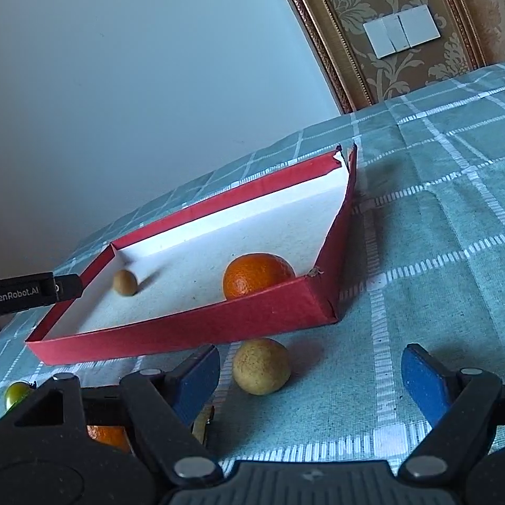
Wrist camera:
Q: Mirror this picture across its horizontal midline: is the small brown fruit at (126,284) now left or right of centre?
a: right
b: left
A: b: left
Q: Turn this picture upside down. Is the yellowish round fruit at (261,361) then on the right or left of the small brown fruit at (126,284)?
a: left
b: right
A: a: left
Q: If a flash went off at the camera, which object would its light reach last, the small brown fruit at (126,284) or the yellowish round fruit at (261,361)?
a: the yellowish round fruit
b: the small brown fruit
A: b: the small brown fruit
